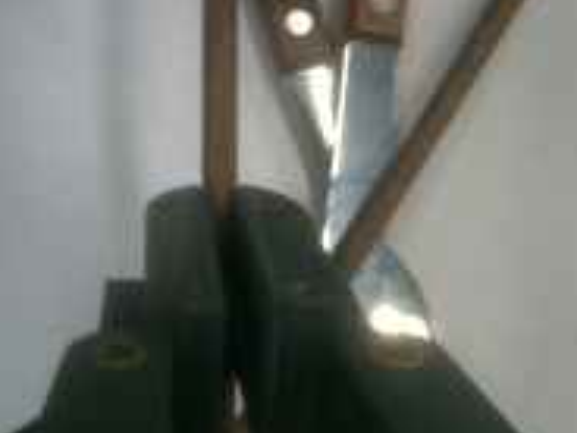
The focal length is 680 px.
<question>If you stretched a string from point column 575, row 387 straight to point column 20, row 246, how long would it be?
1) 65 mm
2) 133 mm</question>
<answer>2) 133 mm</answer>
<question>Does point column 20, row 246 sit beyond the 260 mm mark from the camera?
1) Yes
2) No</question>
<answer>2) No</answer>
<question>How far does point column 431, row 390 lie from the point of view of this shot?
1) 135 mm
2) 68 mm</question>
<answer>2) 68 mm</answer>
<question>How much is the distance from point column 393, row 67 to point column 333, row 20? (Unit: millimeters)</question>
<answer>19 mm</answer>
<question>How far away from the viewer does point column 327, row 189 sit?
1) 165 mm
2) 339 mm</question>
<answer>1) 165 mm</answer>
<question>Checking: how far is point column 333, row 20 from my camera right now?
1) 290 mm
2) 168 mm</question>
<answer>2) 168 mm</answer>
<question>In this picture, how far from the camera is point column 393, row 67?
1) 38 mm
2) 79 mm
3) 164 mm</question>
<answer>3) 164 mm</answer>
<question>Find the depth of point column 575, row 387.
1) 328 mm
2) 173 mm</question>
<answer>2) 173 mm</answer>
